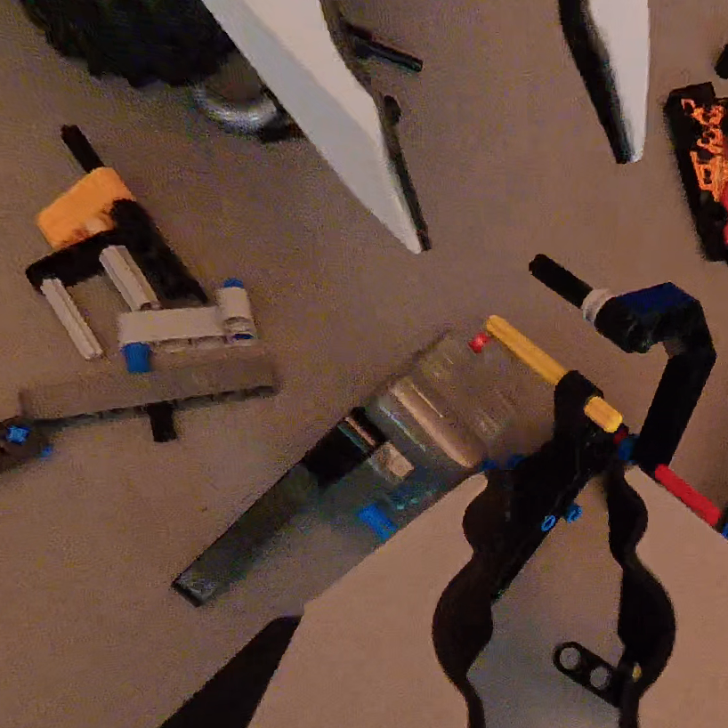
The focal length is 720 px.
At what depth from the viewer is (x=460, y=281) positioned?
218mm

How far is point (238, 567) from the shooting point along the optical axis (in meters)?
0.175

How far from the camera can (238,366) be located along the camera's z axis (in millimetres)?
196

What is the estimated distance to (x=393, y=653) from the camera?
83 millimetres

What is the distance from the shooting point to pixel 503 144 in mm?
240

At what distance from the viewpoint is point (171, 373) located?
195 mm

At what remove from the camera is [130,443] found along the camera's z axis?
0.636 ft

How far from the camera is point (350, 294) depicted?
0.704 feet

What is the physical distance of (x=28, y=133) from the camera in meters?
0.232

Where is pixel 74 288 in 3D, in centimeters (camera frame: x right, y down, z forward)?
(-6.7, -1.4, 21.3)
